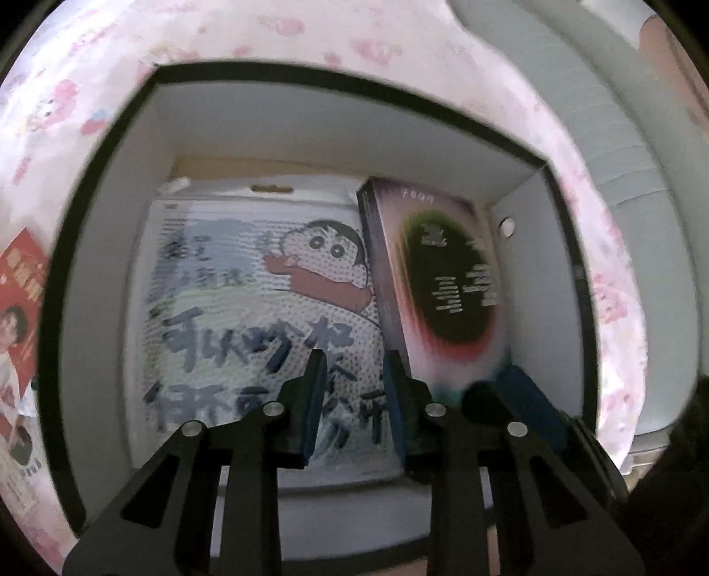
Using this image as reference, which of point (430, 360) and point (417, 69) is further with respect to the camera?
point (417, 69)

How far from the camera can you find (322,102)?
0.450 feet

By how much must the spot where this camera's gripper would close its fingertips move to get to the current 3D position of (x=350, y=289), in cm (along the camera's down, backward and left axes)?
(-3.4, -2.2, 0.1)

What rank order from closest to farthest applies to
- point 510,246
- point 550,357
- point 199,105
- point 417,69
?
point 199,105
point 550,357
point 510,246
point 417,69

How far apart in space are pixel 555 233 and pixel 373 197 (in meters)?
0.15

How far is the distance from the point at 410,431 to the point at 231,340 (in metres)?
0.10

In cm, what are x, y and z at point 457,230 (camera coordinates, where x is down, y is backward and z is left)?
(-4.1, -18.1, -7.4)

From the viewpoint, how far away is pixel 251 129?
0.15m

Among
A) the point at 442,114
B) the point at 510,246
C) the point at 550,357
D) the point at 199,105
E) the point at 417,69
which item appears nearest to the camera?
the point at 199,105

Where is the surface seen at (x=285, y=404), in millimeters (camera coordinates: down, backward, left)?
(37, -80, 22)

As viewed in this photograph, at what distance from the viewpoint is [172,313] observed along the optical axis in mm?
124

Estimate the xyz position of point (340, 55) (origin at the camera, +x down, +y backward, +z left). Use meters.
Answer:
(-0.317, -0.271, 0.018)

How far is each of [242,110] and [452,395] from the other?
21.5cm

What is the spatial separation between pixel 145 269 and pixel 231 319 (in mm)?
64

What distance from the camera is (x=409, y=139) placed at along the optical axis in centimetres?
16.8

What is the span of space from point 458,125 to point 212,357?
20.9 cm

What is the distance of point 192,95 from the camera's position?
11.3cm

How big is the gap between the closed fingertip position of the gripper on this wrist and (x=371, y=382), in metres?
0.02

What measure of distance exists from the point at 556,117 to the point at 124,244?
2.337ft

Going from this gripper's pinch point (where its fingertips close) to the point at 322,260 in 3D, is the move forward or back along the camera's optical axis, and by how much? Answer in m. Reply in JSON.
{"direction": "forward", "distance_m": 0.023}

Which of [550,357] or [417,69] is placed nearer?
[550,357]

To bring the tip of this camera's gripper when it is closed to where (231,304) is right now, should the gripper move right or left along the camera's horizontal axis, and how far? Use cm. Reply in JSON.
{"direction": "left", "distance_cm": 6.4}

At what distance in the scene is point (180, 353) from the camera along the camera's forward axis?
0.392ft

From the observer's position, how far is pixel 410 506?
0.12 meters

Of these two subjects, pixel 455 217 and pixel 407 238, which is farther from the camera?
pixel 455 217

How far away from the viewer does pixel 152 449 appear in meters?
0.10

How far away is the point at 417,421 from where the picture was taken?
0.08 meters
